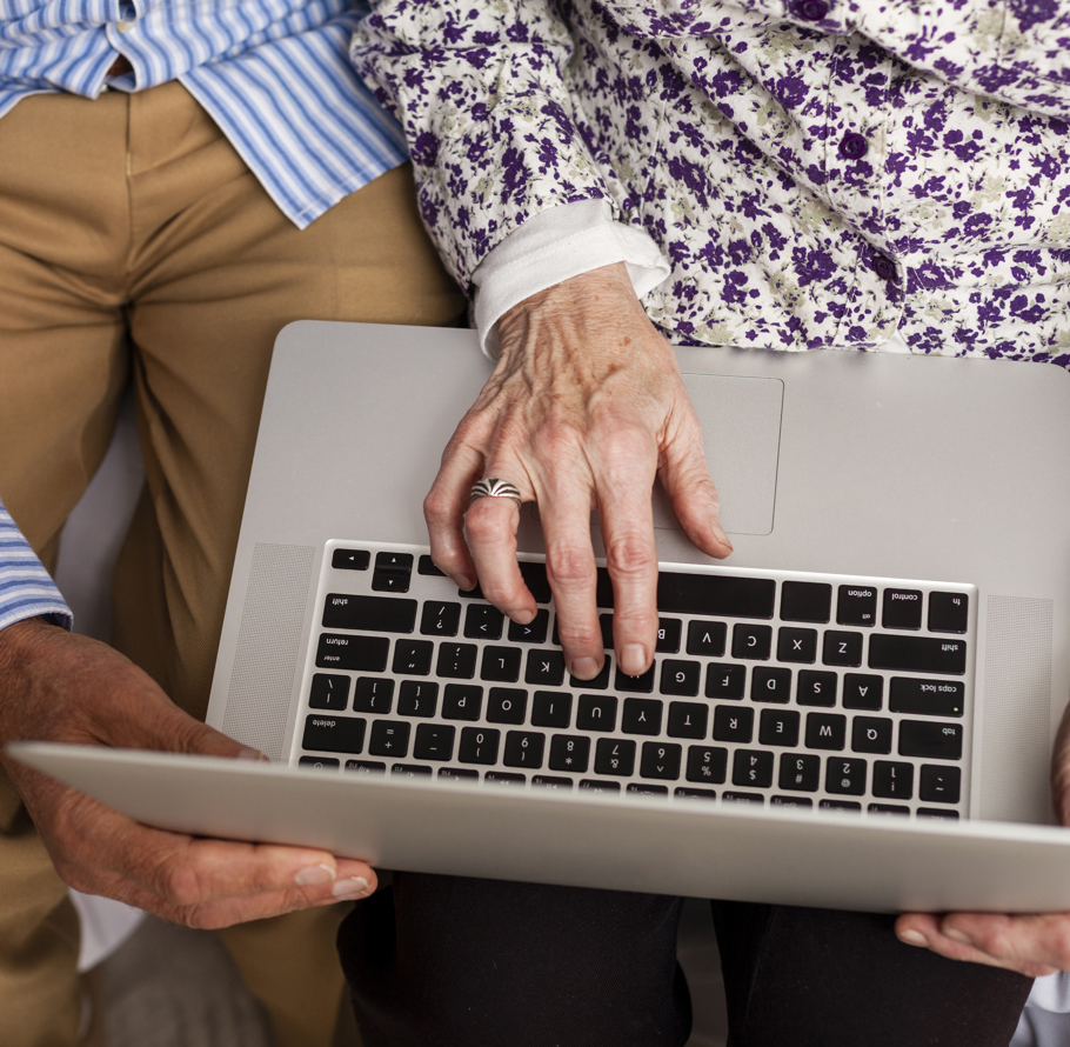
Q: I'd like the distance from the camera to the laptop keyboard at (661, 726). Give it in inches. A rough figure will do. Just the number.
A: 23
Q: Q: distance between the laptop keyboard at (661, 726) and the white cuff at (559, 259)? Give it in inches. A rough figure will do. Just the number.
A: 8
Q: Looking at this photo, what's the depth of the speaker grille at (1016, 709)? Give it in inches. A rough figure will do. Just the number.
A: 22
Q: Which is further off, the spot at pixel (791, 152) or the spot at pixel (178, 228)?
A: spot at pixel (178, 228)
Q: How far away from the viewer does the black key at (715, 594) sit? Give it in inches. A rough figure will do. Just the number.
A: 24
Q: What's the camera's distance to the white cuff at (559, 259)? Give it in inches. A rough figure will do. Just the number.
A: 26
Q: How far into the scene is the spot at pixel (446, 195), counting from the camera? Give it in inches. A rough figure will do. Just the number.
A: 27
